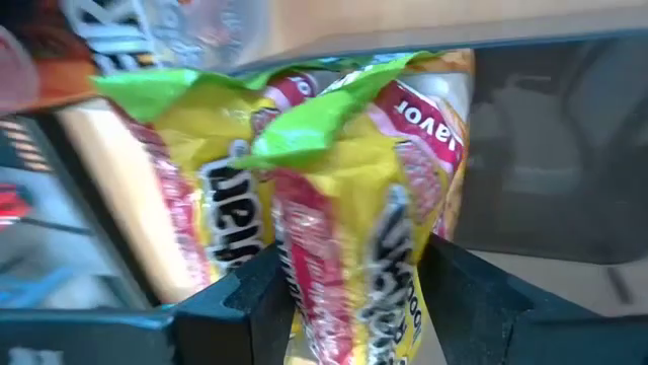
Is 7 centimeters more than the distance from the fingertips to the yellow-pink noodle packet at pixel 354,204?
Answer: yes
